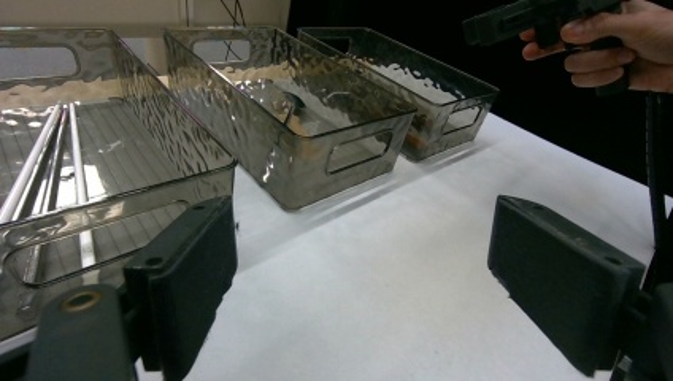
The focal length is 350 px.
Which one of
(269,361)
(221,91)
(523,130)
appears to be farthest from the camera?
(523,130)

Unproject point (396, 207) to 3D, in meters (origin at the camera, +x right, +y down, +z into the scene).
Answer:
(0.059, 0.016, 0.340)

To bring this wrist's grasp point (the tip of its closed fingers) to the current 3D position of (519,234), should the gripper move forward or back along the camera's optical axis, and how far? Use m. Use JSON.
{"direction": "back", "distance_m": 0.026}

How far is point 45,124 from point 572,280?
1.379 ft

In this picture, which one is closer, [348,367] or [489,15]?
[348,367]

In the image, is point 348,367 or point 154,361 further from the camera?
point 348,367

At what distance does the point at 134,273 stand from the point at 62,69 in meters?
0.391

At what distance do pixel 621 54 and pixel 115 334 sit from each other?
1.309 feet

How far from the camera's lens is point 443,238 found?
318mm

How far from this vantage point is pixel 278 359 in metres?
0.202

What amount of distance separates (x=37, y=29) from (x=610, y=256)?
16.99 inches

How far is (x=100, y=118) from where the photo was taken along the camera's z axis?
0.350 meters

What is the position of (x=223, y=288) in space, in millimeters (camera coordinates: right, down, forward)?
(-29, 25, 88)

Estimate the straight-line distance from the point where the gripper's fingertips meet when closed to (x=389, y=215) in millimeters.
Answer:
219

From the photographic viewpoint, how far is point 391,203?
0.343m

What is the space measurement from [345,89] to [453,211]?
188mm

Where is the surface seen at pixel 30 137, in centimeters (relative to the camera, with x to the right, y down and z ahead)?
(-27.3, -4.8, 30.6)

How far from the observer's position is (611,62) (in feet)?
0.992

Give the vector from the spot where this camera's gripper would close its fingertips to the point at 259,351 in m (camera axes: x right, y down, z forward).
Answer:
(-0.055, 0.088, 0.090)

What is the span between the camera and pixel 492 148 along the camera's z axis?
0.494 metres

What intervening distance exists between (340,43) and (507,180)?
0.350 meters

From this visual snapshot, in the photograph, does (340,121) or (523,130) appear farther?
(523,130)

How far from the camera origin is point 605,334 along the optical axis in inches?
2.63

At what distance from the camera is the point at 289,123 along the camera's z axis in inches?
16.55

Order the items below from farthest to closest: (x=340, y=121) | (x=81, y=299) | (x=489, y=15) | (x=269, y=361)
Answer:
(x=340, y=121) → (x=489, y=15) → (x=269, y=361) → (x=81, y=299)

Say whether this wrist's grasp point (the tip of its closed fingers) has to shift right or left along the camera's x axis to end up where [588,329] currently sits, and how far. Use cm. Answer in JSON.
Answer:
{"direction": "right", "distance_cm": 4.2}

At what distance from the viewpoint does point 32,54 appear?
12.63 inches
